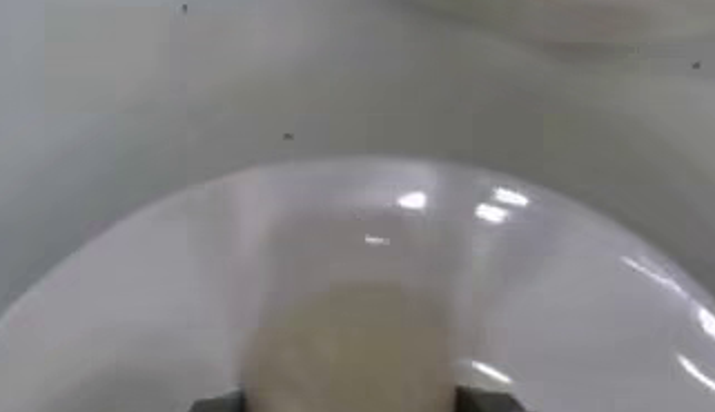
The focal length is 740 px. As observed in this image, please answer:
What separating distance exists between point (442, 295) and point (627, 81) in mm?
107

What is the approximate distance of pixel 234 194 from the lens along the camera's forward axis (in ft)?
0.76

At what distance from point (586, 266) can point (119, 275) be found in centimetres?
15.1

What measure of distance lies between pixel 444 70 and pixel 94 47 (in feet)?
0.41

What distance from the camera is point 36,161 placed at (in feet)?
0.84

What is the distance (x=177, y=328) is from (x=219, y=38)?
105 mm

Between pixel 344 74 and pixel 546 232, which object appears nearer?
pixel 546 232

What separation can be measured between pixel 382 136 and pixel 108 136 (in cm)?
9.7

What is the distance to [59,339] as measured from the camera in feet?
0.74

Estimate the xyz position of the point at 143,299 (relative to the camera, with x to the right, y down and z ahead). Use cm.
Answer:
(-6.9, 3.0, 23.2)

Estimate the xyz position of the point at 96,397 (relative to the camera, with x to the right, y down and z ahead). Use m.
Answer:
(-0.085, 0.062, 0.232)

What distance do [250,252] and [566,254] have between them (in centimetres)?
10.4

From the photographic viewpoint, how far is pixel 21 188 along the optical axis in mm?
255

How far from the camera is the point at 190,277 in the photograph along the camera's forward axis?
235mm

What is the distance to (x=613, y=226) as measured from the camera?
9.45 inches

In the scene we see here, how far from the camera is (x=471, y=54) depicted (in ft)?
0.90

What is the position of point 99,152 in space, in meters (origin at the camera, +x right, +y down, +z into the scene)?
(-0.092, -0.019, 0.258)

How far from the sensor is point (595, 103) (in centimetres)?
27.3

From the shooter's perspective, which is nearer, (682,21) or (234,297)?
(234,297)

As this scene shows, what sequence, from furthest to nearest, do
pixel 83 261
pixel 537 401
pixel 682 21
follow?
pixel 682 21, pixel 537 401, pixel 83 261

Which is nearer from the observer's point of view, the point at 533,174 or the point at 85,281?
the point at 85,281

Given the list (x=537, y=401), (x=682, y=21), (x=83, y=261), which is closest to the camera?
(x=83, y=261)

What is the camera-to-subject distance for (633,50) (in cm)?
27.7
